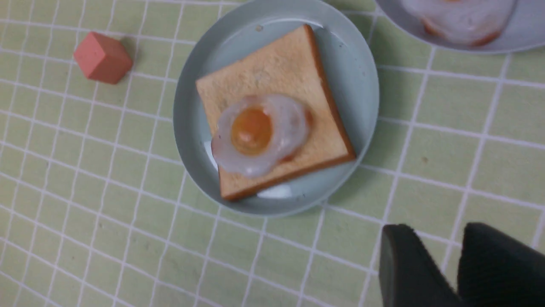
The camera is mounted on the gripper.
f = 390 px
Depth estimate for the point at (x=174, y=18), please.
=> 38.2 cm
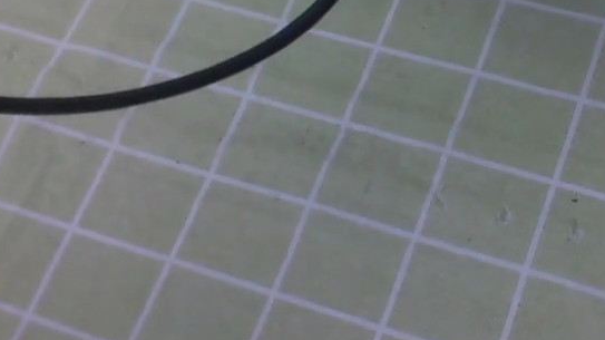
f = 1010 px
Depth estimate for the point at (x=547, y=120), please.
=> 41.6 cm
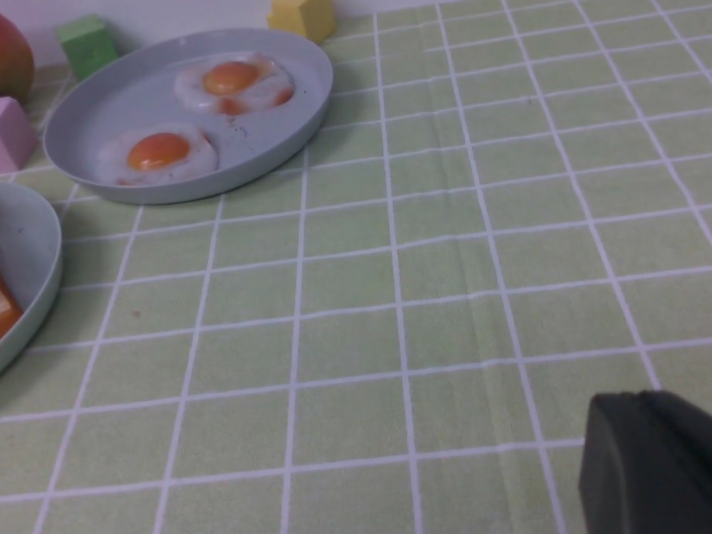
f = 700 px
Depth estimate for the point at (x=378, y=219), please.
=> 36.7 cm
